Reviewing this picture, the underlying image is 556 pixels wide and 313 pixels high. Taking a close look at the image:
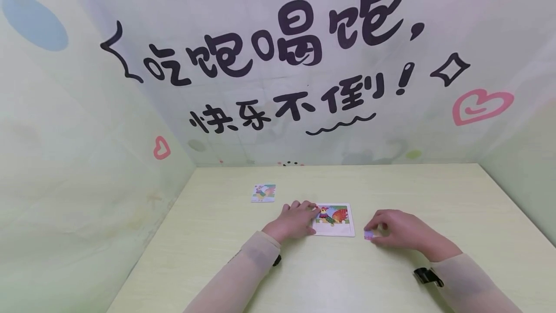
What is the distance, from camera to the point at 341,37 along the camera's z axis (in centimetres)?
41.1

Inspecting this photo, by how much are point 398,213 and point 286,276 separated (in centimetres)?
30.0

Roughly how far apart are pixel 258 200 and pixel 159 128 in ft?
1.303

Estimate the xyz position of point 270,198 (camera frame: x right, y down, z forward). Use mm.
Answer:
(-28, 153, 649)

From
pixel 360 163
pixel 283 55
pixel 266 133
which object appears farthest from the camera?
pixel 360 163

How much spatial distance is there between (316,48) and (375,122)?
0.281m

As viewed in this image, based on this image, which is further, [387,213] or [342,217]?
[342,217]

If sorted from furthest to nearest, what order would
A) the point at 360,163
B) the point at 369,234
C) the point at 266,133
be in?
the point at 360,163 > the point at 266,133 > the point at 369,234

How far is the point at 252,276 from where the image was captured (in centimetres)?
40.0

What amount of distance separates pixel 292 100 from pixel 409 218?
1.350ft

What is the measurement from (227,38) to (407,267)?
0.689 metres

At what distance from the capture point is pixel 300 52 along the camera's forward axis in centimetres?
44.2

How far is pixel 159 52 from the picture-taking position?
1.564 ft

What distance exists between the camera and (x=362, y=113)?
21.85 inches

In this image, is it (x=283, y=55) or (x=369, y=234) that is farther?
(x=369, y=234)

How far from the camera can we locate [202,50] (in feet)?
1.500

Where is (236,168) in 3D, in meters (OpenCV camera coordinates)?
(-0.162, 0.057, 0.777)

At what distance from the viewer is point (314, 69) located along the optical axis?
467 mm

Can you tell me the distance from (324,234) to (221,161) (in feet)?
1.521

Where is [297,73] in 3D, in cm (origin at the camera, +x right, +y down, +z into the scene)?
(4.4, -21.4, 47.8)

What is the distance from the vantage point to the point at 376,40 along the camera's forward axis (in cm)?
41.5

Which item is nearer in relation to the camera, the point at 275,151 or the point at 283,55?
the point at 283,55

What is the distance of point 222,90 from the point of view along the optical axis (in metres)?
0.534
